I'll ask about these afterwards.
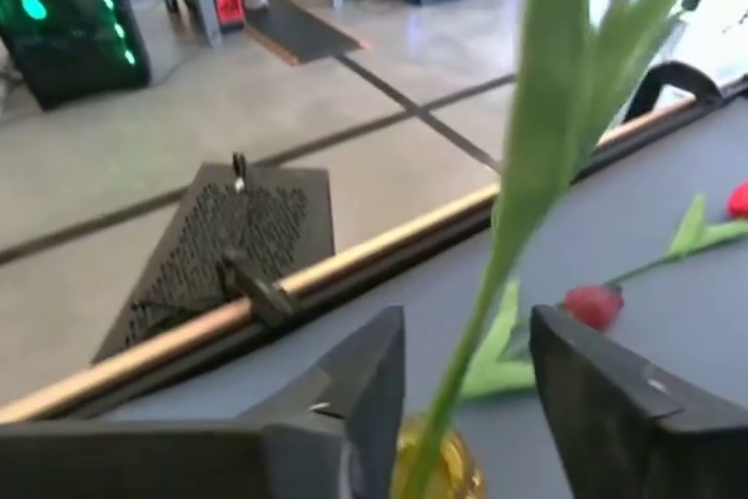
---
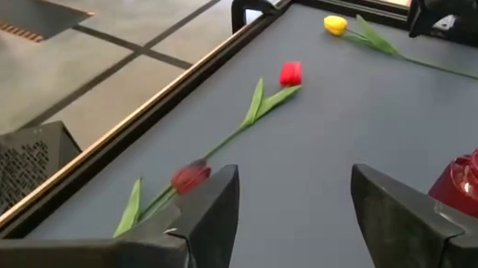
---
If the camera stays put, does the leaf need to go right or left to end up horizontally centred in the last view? Right
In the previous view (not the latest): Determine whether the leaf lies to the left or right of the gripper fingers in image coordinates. Right
